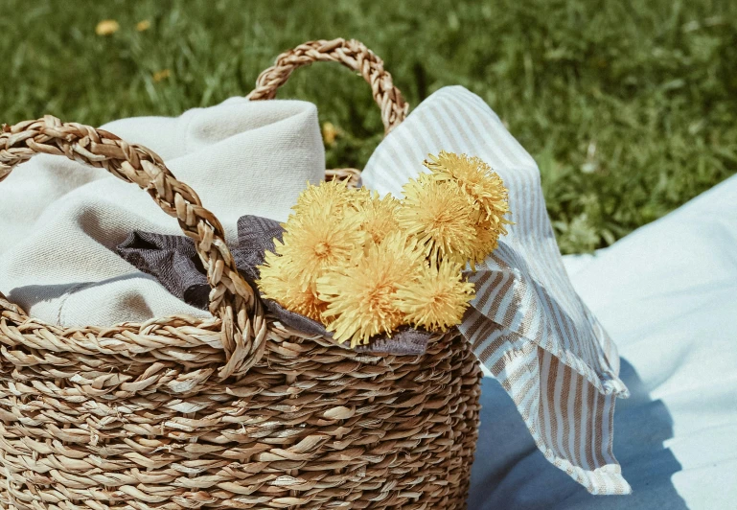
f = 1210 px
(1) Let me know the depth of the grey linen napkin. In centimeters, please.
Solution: 56.3
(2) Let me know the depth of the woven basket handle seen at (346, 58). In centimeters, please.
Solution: 69.5
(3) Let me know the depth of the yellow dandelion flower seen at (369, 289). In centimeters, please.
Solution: 50.0
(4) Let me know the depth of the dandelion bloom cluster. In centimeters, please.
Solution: 51.3
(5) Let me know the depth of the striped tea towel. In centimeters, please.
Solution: 56.3
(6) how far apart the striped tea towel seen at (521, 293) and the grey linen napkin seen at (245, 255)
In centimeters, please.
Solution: 13.0
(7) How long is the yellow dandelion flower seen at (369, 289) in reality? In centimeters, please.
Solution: 5.1
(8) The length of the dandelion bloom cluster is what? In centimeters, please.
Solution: 11.1
